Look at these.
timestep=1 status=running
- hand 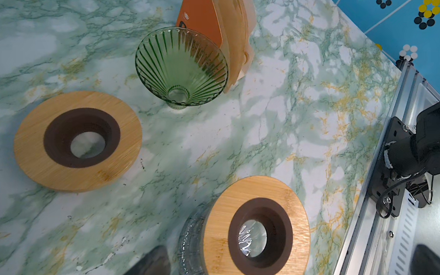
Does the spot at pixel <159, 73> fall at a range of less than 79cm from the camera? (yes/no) yes
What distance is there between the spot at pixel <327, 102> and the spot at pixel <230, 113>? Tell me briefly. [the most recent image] Straight line: 19.3cm.
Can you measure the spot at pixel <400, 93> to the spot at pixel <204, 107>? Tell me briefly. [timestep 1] I get 47.0cm.
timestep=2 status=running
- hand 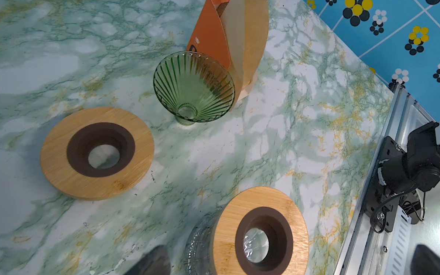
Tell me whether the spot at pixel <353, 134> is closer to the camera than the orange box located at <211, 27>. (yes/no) no
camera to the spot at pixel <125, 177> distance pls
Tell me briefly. 31.5cm from the camera.
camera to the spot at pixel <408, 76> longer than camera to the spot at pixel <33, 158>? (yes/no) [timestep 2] yes
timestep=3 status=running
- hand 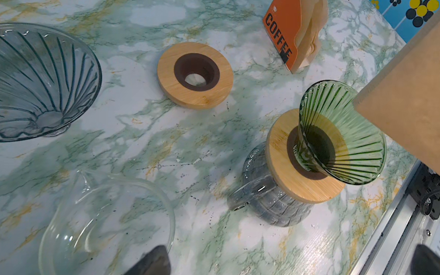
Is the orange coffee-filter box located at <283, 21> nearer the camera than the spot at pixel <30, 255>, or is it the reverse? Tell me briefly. The spot at pixel <30, 255> is in front.
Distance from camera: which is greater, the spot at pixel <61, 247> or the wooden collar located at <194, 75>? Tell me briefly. The wooden collar located at <194, 75>, it's more distant.
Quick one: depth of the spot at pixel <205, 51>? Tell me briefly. Somewhere near 37.8cm.
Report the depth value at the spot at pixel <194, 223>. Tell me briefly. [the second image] Approximately 34.0cm.
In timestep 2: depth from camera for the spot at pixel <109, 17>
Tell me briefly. 41.8cm or so.
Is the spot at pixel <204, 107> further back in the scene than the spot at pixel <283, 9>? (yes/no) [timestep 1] no
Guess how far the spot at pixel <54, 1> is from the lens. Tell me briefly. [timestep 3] About 39.2cm.
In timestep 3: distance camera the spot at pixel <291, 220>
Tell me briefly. The camera is 30.6cm from the spot at pixel <291, 220>.
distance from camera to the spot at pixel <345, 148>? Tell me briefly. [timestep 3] It's roughly 24.5cm from the lens.
